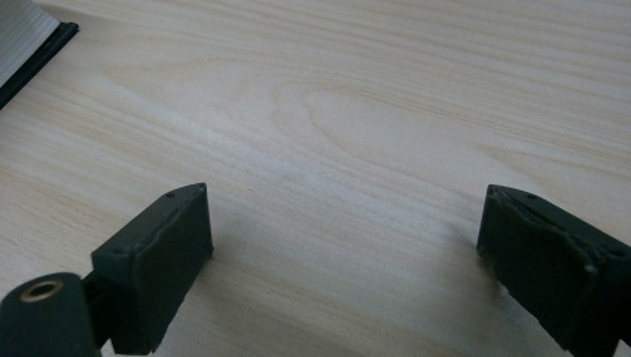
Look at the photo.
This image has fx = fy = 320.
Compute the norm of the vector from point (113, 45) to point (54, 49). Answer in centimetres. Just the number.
2.5

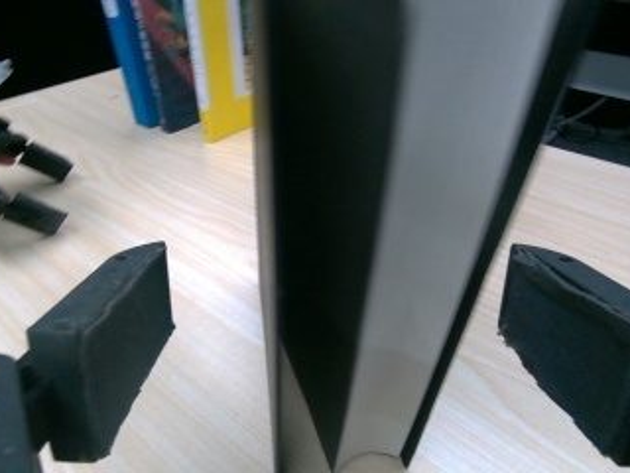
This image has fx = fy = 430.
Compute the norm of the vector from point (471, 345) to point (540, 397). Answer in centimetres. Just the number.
4.5

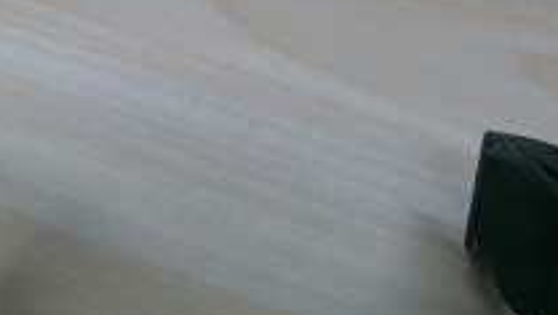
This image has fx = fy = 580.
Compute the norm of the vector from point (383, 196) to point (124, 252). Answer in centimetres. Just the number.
4.9

